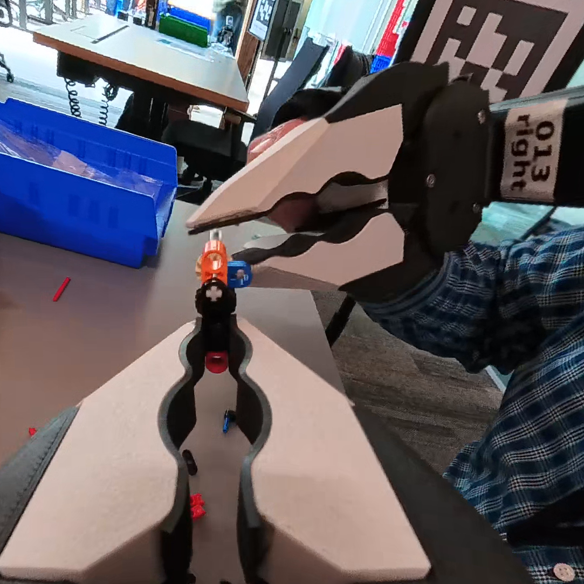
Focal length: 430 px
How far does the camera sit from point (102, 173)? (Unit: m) 0.646 m.
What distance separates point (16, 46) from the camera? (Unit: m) 4.252 m.
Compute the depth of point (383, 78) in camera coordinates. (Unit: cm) 19.5 cm.
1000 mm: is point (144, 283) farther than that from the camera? No.
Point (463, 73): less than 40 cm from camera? No.
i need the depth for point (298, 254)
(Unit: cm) 17.9 cm.
